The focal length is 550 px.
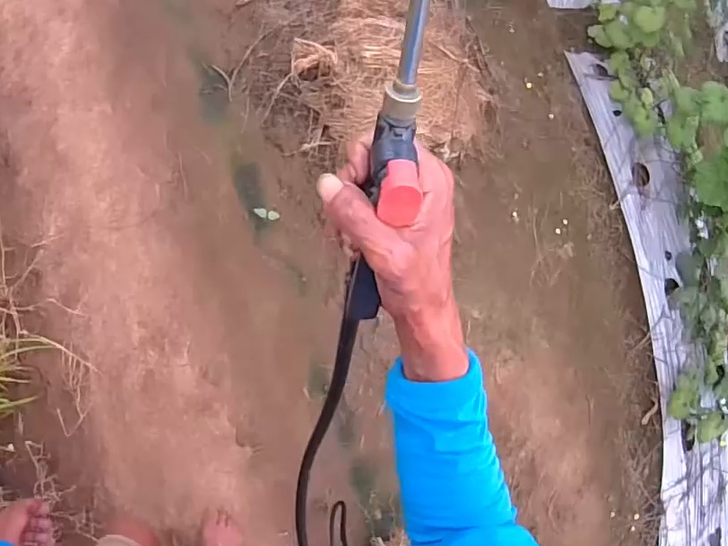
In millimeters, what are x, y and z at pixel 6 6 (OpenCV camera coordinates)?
(-1228, -966, 1494)

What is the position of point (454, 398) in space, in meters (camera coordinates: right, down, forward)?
(0.064, 0.084, 0.368)

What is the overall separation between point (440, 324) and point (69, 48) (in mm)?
1651

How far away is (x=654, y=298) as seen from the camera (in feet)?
6.40

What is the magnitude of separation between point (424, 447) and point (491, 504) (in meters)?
0.08

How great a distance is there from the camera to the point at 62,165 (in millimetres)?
1376

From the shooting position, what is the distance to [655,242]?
2.02 metres

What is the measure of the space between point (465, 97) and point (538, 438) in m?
1.11

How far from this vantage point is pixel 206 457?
129.7 centimetres

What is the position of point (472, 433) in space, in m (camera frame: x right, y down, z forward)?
(0.081, 0.113, 0.379)

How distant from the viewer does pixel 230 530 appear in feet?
4.07

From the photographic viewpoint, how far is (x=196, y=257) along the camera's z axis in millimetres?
1605

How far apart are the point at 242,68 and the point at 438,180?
5.494 feet

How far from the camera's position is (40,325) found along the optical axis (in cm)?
129.9

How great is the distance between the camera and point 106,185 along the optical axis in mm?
1406

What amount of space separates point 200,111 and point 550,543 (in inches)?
73.08

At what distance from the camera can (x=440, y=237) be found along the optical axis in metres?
0.33
